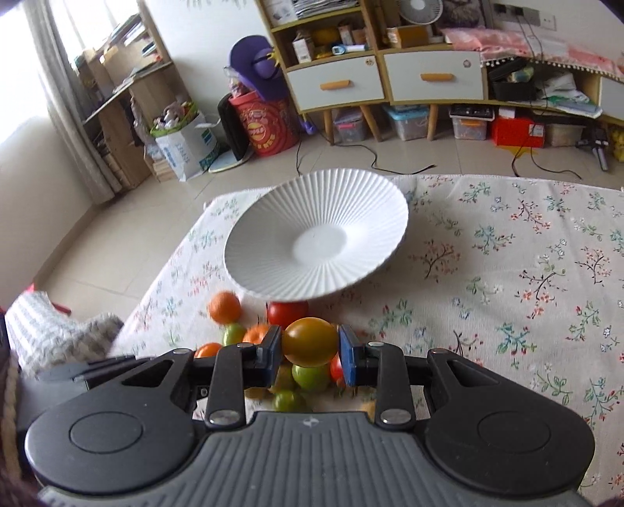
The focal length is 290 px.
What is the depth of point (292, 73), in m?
0.947
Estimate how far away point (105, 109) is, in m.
1.438
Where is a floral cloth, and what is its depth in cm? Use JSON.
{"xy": [506, 273], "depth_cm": 23.6}
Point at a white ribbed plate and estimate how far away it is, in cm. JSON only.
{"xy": [321, 231], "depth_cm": 34.5}
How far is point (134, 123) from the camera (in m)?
1.286
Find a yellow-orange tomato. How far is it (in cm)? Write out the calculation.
Position in the image: (311, 340)
Edge pixels: (310, 317), (310, 367)
Size in pixels = 367 - 317 = 50 px
Actual size ~ 2.4 cm
Distance from the camera = focal length * actual size / size in pixels = 290 * 2.4 / 50 = 13.9 cm
